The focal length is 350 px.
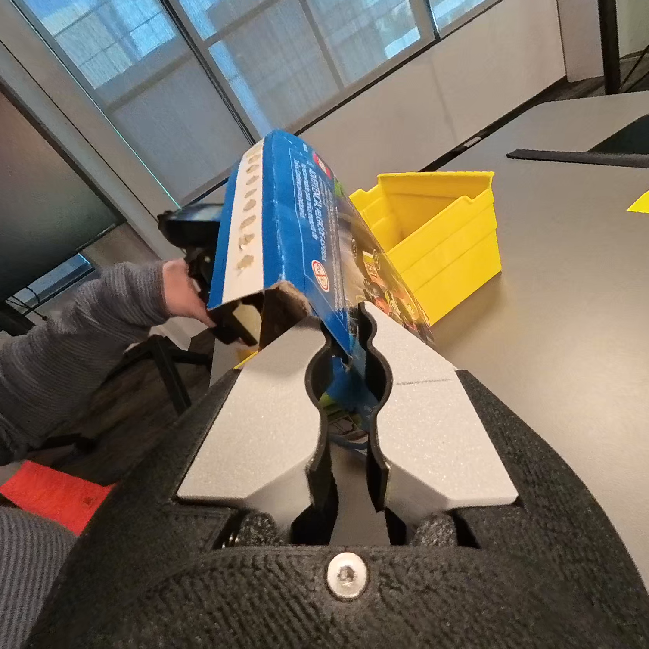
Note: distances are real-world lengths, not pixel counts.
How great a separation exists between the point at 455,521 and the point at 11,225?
1.593 metres

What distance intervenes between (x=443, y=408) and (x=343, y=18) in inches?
124.55

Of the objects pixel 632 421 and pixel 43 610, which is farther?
pixel 632 421

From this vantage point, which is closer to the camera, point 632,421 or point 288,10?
point 632,421

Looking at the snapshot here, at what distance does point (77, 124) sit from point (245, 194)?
2.946 metres

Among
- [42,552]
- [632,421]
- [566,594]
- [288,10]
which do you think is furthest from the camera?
[288,10]

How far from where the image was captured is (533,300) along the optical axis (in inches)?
11.67

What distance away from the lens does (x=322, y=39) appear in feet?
8.081

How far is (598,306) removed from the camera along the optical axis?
25.6cm

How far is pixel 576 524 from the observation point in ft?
0.182

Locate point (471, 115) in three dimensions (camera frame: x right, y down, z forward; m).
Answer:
(1.189, -1.661, 2.723)

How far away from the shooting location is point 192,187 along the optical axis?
268.2 centimetres

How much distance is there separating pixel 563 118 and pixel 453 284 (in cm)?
45.8

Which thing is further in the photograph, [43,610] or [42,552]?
[42,552]

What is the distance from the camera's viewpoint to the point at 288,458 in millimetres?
72

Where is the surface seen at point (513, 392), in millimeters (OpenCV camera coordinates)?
(140, 51, 243)

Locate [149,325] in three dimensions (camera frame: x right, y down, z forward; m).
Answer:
(-0.190, 0.002, 0.401)

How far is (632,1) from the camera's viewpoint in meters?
2.319

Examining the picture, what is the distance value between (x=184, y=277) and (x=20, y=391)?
22.4cm

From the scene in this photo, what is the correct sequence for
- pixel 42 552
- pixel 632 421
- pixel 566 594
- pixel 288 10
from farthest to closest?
pixel 288 10
pixel 42 552
pixel 632 421
pixel 566 594

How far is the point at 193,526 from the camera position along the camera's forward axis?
6.1 centimetres

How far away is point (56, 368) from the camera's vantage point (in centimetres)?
39.9

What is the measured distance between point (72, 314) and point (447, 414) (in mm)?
419
